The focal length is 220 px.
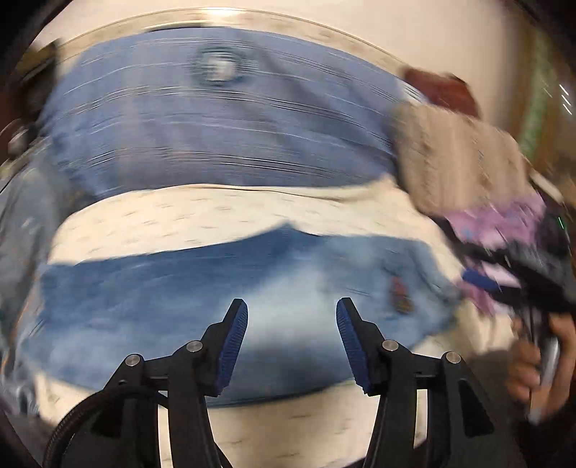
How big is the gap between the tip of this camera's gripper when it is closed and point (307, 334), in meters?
0.121

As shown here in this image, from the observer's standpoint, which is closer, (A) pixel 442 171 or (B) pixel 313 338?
(B) pixel 313 338

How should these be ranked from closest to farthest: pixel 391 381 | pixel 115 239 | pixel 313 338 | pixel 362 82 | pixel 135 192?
pixel 391 381 < pixel 313 338 < pixel 115 239 < pixel 135 192 < pixel 362 82

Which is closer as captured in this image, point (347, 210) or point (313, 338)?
point (313, 338)

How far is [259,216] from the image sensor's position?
394 mm

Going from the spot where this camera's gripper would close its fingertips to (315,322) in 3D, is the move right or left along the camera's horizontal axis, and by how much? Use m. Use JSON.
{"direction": "right", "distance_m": 0.029}

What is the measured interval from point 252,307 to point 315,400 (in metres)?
0.123

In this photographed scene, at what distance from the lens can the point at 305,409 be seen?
17.3 cm

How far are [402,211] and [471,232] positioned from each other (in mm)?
179

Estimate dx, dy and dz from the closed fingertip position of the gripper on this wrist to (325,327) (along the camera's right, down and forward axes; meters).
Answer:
(0.041, 0.061, 0.112)

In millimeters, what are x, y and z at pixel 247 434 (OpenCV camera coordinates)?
(-39, 172, 145)

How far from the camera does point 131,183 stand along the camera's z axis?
39.8 centimetres

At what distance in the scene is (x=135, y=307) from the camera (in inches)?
8.11

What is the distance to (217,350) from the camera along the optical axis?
80 mm

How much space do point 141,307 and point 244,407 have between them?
158mm

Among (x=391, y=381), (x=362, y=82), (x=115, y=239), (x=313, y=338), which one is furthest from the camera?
(x=362, y=82)

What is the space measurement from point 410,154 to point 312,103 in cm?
25.6

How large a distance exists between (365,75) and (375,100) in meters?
0.082

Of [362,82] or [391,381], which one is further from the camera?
[362,82]

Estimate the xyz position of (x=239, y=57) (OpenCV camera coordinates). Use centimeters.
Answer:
(-11.7, -42.9, 36.6)

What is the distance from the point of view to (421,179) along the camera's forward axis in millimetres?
433

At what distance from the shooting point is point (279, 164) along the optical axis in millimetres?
485

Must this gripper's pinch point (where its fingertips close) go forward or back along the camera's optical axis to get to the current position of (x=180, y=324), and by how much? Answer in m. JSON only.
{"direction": "forward", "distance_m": 0.075}

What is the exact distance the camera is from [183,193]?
407 millimetres

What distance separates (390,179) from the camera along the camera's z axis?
534 millimetres

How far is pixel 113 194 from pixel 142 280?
1.043 feet

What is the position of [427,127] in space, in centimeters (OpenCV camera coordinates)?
(31.3, -26.6, 38.7)
